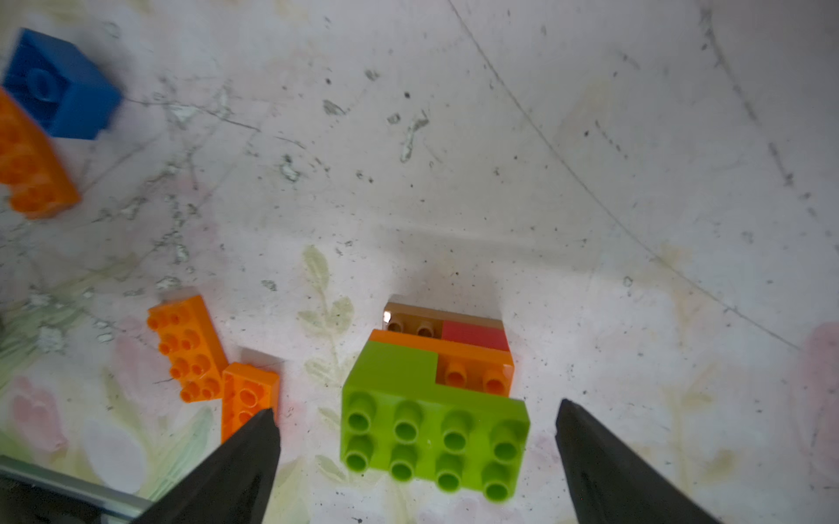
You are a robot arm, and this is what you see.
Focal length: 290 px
Prompt: If a radar at the camera scanned the scene, which of the green brick @ (447, 435) or the blue square would give the longer echo delay?
Response: The blue square.

Prompt: Right or left: which direction should I push the blue square to widen its gap from the photo's centre line?
Response: Left.

Prompt: In the OpenGL convention, where the camera looks down the negative z axis, which object has the more negative z value, the green brick @ (447, 435) or the blue square?
Response: The blue square.

Prompt: If the green brick @ (447, 435) and the blue square were packed in a box in reverse order from how the photo shows them, which side would the green brick @ (447, 435) be on, right or left?
Response: Left.

